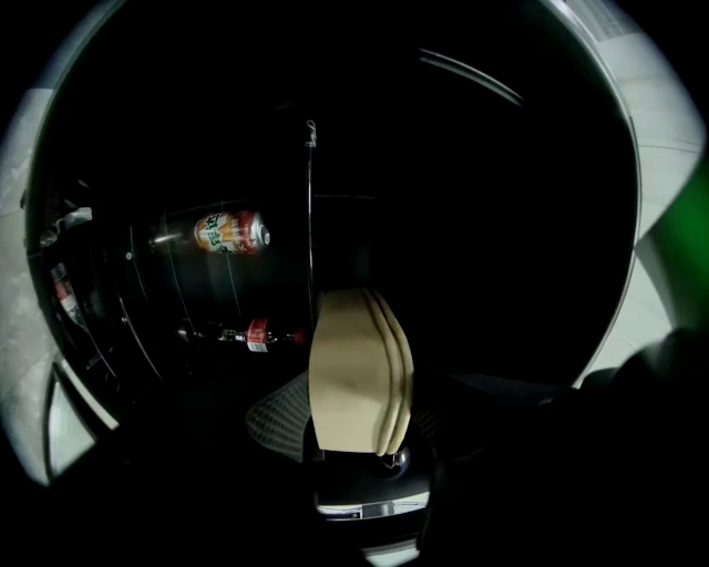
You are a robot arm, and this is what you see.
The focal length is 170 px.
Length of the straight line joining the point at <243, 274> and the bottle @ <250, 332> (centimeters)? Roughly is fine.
12 centimeters
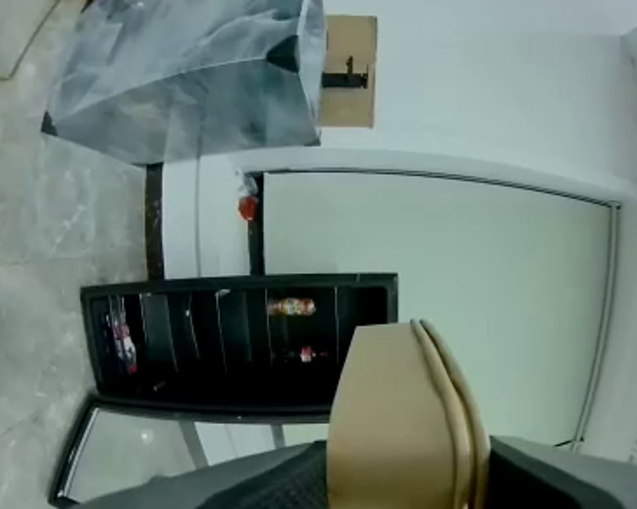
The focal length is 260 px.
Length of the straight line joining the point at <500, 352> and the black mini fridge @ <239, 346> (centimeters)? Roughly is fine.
138 centimeters
